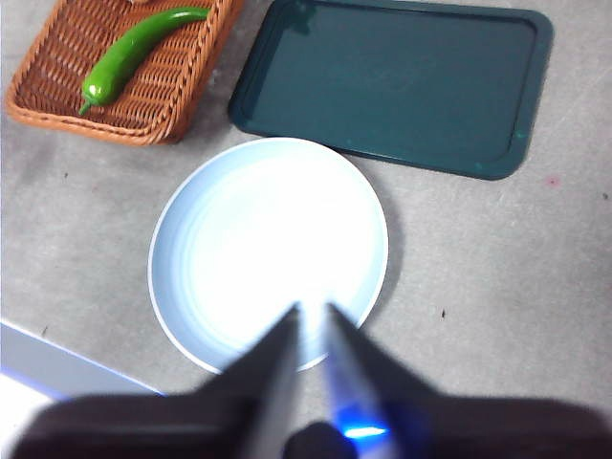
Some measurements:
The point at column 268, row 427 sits 8.3 centimeters from the camera.
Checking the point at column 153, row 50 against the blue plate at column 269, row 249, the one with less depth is the blue plate at column 269, row 249.
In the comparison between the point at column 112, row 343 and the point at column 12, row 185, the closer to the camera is the point at column 112, row 343.
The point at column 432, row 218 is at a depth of 34.6 centimeters.
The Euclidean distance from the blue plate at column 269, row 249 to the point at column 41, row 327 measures 22.3 centimeters.
